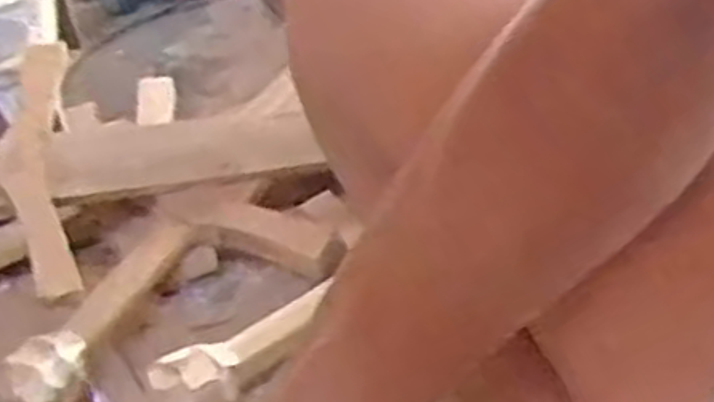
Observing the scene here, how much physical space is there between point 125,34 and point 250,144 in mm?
554

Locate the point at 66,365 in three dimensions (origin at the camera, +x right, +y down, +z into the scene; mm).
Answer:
(-206, 117, 745)

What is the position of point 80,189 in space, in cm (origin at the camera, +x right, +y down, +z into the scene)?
(-21.7, -0.9, 82.8)

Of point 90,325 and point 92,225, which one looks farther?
point 92,225

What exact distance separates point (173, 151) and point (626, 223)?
0.542m

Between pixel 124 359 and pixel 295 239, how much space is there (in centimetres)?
16.3

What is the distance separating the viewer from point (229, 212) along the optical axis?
2.767 feet

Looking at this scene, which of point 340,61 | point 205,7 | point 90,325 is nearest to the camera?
point 340,61

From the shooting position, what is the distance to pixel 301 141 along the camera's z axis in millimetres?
868

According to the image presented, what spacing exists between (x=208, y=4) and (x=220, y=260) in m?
0.564

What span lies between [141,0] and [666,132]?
3.605 feet

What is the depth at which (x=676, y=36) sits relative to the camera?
354 millimetres

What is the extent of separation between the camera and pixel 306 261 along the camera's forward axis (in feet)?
2.674

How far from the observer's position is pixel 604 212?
1.207ft

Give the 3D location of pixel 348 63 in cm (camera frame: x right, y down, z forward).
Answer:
(-0.4, -6.1, 46.8)

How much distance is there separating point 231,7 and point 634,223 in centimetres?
105.0

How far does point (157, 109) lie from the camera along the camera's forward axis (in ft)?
3.296

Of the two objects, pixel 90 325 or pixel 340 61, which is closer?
pixel 340 61

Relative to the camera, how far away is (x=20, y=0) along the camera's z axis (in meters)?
1.005

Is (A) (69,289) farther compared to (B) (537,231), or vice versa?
(A) (69,289)

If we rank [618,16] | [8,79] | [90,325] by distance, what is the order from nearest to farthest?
[618,16]
[90,325]
[8,79]

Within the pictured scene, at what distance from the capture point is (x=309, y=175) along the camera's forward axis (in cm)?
86.7

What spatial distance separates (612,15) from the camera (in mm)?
356
